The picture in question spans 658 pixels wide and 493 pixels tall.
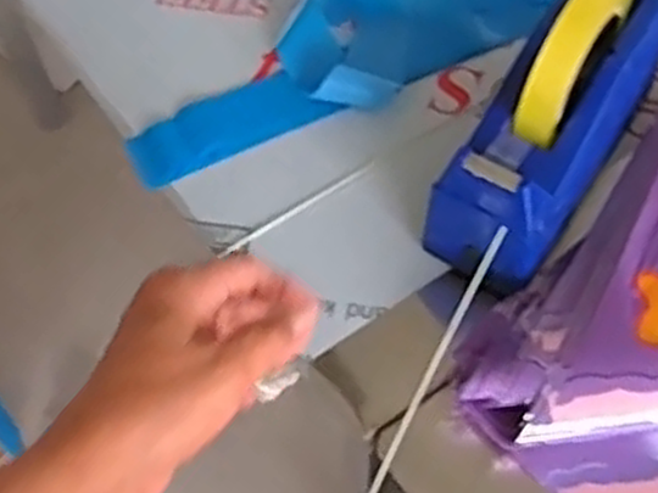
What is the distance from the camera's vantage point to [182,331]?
363 mm

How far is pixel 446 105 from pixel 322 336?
0.20 m

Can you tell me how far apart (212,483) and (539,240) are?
1.808 feet

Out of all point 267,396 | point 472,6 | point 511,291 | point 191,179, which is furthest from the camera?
point 267,396

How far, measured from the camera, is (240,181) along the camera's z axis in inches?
24.18

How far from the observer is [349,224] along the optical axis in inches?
23.51

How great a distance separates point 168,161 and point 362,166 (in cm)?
12.7

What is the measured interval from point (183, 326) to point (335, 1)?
1.284ft

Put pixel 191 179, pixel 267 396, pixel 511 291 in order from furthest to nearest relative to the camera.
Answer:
pixel 267 396, pixel 191 179, pixel 511 291

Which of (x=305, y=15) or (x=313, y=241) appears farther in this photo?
(x=305, y=15)

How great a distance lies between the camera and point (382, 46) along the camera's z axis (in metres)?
0.67

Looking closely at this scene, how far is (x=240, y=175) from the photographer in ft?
2.02

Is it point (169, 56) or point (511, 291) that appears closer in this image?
point (511, 291)

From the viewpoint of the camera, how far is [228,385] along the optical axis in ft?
1.18

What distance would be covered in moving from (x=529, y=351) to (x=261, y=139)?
0.784 ft

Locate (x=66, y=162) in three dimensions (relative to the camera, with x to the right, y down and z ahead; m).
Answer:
(-0.337, -0.109, 1.238)

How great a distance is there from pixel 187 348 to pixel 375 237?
0.823ft

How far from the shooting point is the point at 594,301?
512 millimetres

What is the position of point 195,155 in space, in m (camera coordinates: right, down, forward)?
(-0.087, -0.060, 0.625)

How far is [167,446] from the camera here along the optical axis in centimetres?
35.1

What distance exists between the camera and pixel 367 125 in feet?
2.08

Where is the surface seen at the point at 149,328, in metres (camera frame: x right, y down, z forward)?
(-0.068, 0.031, 0.361)
